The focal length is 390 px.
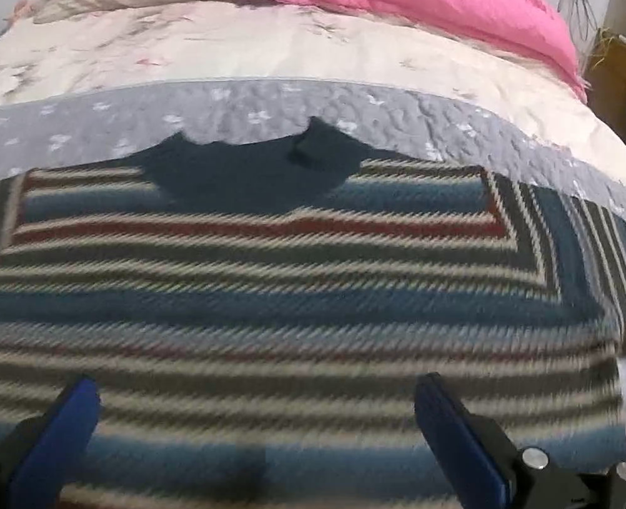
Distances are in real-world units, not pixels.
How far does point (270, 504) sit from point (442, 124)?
0.363 meters

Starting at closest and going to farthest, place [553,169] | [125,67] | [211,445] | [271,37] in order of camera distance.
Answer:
[211,445], [553,169], [125,67], [271,37]

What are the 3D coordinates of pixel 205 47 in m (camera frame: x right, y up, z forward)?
(-0.136, 0.282, 0.449)

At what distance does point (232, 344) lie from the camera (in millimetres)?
207

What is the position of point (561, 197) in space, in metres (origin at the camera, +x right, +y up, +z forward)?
(0.239, 0.056, 0.307)

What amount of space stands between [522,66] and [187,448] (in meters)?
0.953

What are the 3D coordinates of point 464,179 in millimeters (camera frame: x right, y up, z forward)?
(130, 64, 305)

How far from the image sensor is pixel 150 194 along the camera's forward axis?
279 millimetres

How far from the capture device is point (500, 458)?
7.1cm

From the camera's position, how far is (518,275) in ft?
0.828

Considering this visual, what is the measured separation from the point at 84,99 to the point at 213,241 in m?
0.290

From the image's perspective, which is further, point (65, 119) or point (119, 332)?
point (65, 119)

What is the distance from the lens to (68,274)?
0.739ft

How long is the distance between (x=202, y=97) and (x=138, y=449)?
1.129 ft

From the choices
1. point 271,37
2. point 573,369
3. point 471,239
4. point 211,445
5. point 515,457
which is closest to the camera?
point 515,457

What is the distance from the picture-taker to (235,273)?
0.239 meters

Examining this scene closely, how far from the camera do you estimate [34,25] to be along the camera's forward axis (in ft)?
1.848

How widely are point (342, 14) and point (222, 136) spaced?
20.24 inches

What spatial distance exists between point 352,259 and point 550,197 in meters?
0.212

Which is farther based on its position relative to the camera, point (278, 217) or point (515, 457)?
point (278, 217)

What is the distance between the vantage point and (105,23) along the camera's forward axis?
569 mm

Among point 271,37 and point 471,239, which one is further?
point 271,37

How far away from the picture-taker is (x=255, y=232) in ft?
0.859
